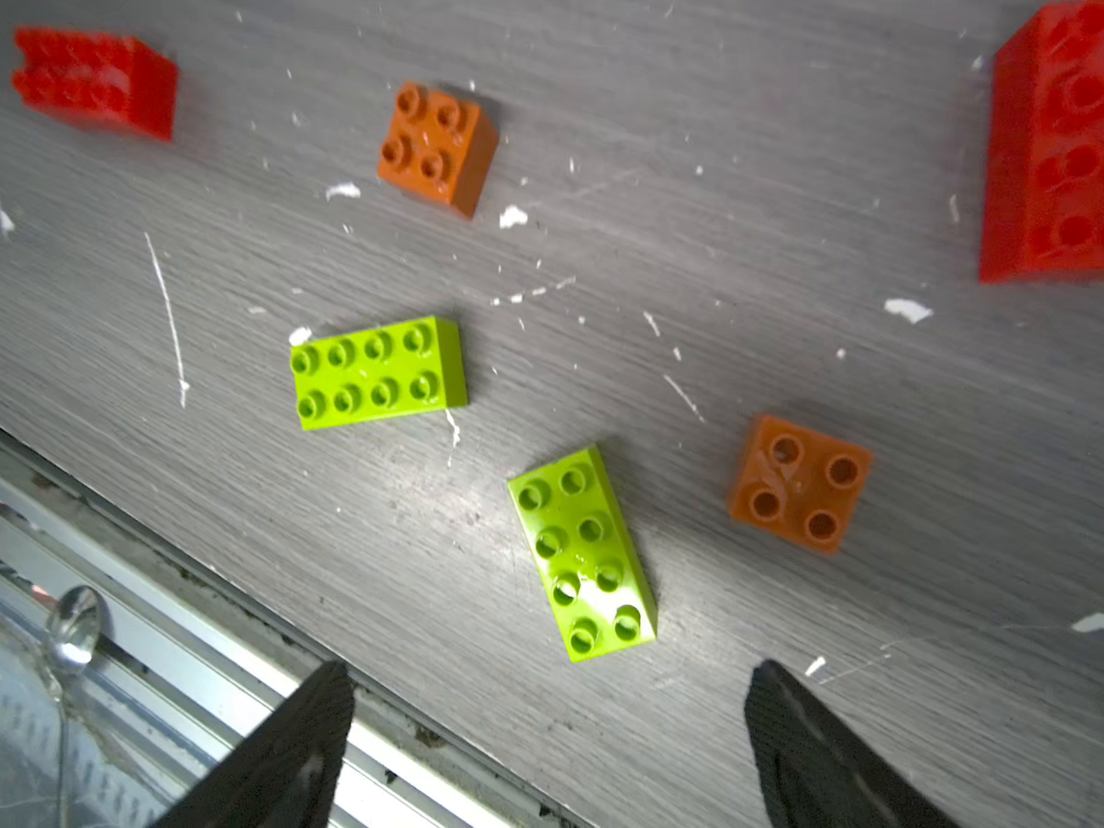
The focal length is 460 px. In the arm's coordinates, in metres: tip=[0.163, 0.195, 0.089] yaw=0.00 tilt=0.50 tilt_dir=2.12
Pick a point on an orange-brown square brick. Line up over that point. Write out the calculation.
Orange-brown square brick: at (800, 481)
Going straight down, the gripper lands at: (609, 576)
Error right in the image ≈ 0.056 m
Error up in the image ≈ 0.032 m
Image right, in the arm's axes = (cos(yaw), sin(yaw)) = (cos(0.00), sin(0.00)) = (1.000, 0.000)
Image up, in the arm's axes = (-sin(yaw), cos(yaw)) = (0.000, 1.000)
Move = error right × image right + error up × image up = 0.056 × (1.000, 0.000) + 0.032 × (0.000, 1.000) = (0.056, 0.032) m
New position = tip + move = (0.163, 0.195) + (0.056, 0.032) = (0.219, 0.227) m
Distance to move = √(0.056² + 0.032²) = 0.064 m
Lined up already (within 0.02 m)? 0.064 ≥ 0.02, so no
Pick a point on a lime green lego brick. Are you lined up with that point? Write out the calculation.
Lime green lego brick: at (579, 539)
Going straight down, the gripper lands at: (609, 576)
Error right in the image ≈ -0.010 m
Error up in the image ≈ 0.011 m
Image right, in the arm's axes = (cos(yaw), sin(yaw)) = (cos(0.00), sin(0.00)) = (1.000, 0.000)
Image up, in the arm's axes = (-sin(yaw), cos(yaw)) = (0.000, 1.000)
Move = error right × image right + error up × image up = -0.010 × (1.000, 0.000) + 0.011 × (0.000, 1.000) = (-0.010, 0.011) m
New position = tip + move = (0.163, 0.195) + (-0.010, 0.011) = (0.153, 0.206) m
Distance to move = √((-0.010)² + 0.011²) = 0.015 m
Lined up (within 0.02 m)? 0.015 < 0.02, so yes
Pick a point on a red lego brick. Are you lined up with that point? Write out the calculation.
Red lego brick: at (92, 79)
Going straight down, the gripper lands at: (609, 576)
Error right in the image ≈ -0.223 m
Error up in the image ≈ 0.179 m
Image right, in the arm's axes = (cos(yaw), sin(yaw)) = (cos(0.00), sin(0.00)) = (1.000, 0.000)
Image up, in the arm's axes = (-sin(yaw), cos(yaw)) = (0.000, 1.000)
Move = error right × image right + error up × image up = -0.223 × (1.000, 0.000) + 0.179 × (0.000, 1.000) = (-0.223, 0.179) m
New position = tip + move = (0.163, 0.195) + (-0.223, 0.179) = (-0.060, 0.374) m
Distance to move = √((-0.223)² + 0.179²) = 0.286 m
Lined up (within 0.02 m)? 0.286 ≥ 0.02, so no
